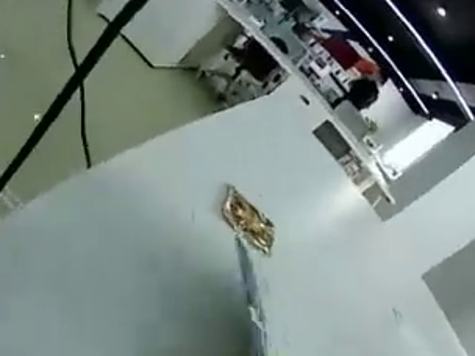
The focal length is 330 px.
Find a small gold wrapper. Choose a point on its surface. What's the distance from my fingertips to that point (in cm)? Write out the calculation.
Where the fingertips would meet: pixel (242, 345), depth: about 12.4 cm
Small gold wrapper: pixel (242, 216), depth: about 30.8 cm
Forward = object depth - fingertip depth = 30.8 - 12.4 = 18.4 cm
Right of the fingertips: about -0.3 cm
Down from the fingertips: about -5.2 cm
Total distance = sqrt(forward^2 + right^2 + down^2) = sqrt(18.4^2 + (-0.3)^2 + (-5.2)^2) = 19.1 cm
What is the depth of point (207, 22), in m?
2.072
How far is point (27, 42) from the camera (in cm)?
126.7
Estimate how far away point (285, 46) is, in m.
3.038
